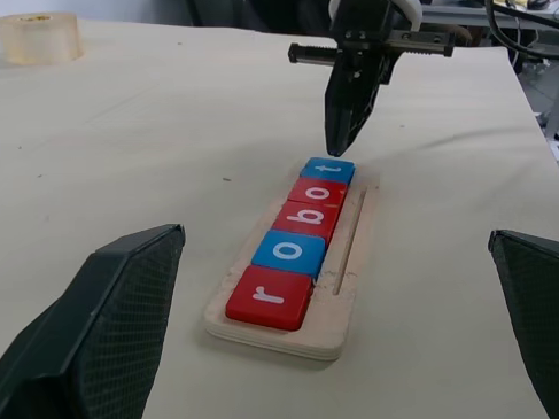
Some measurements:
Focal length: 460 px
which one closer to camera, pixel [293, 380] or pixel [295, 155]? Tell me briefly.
Closer: pixel [293, 380]

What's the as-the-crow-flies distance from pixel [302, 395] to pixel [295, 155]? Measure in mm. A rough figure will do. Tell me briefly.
~216 millimetres

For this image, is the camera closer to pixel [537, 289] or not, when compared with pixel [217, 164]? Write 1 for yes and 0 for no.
1

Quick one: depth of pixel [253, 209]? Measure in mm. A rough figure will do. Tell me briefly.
It's 295 millimetres away.

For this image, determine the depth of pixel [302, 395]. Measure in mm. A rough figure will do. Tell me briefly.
I'd estimate 177 millimetres.

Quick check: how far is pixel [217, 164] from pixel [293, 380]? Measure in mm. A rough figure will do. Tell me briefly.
My estimate is 202 millimetres.

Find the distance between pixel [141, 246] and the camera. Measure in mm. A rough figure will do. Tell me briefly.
It's 81 millimetres away.

